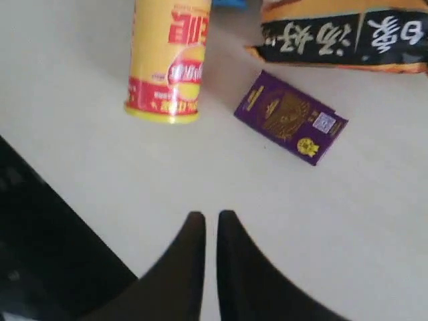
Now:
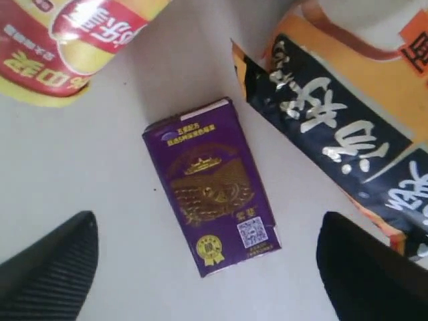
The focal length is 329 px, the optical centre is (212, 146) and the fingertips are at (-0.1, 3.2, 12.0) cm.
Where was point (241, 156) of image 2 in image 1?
[286, 90]
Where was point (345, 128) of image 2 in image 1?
[319, 35]
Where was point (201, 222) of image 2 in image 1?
[292, 135]
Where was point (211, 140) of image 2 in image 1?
[266, 93]
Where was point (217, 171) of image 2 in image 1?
[281, 105]
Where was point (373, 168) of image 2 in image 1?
[352, 40]
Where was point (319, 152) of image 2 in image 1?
[319, 56]
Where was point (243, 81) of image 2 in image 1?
[258, 56]
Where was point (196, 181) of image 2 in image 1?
[274, 117]
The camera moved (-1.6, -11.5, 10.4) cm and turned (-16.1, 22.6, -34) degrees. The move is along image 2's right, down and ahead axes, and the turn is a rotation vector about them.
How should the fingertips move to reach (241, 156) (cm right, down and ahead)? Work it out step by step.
In image 1: (286, 90)
Lens distortion: small
Without the rotation = (286, 90) rotated by (16.1, -22.6, 34) degrees = (210, 12)
Parallax in y = 12 − 156 = -144 px
Pixels from centre = 12 − 146 = -134 px
Depth = (focal length × move down − pixels from centre × move ahead) ÷ parallax = (329 × (-11.5) − (-134) × 10.4) ÷ (-144) = (-3783.5 − (-1393.6)) ÷ (-144) = -2389.9 ÷ (-144) = 16.6 cm
Right of the camera = (x − centre x) × depth ÷ focal length = (241 − 212) × 16.6 ÷ 329 = 1.5 cm
Down from the camera = (y − centre y) × depth ÷ focal length = (156 − 146) × 16.6 ÷ 329 = 0.5 cm
From the fingertips = (right, down, depth) − fingertips = (1.5, 0.5, 16.6) − (-0.1, 3.2, 12.0) = (1.6, -2.7, 4.6) cm
Between the fingers? no
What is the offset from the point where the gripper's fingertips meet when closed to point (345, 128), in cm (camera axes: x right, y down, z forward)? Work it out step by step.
In image 1: (319, 35)
Lens distortion: small
Without the rotation = (319, 35) rotated by (16.1, -22.6, 34) degrees = (268, -14)
Parallax in y = -14 − 128 = -142 px
Pixels from centre = -14 − 146 = -160 px
Depth = (focal length × move down − pixels from centre × move ahead) ÷ parallax = (329 × (-11.5) − (-160) × 10.4) ÷ (-142) = (-3783.5 − (-1664)) ÷ (-142) = -2119.5 ÷ (-142) = 14.9 cm
Right of the camera = (x − centre x) × depth ÷ focal length = (345 − 212) × 14.9 ÷ 329 = 6.0 cm
Down from the camera = (y − centre y) × depth ÷ focal length = (128 − 146) × 14.9 ÷ 329 = -0.8 cm
From the fingertips = (right, down, depth) − fingertips = (6.0, -0.8, 14.9) − (-0.1, 3.2, 12.0) = (6.1, -4.0, 2.9) cm
Between the fingers? no
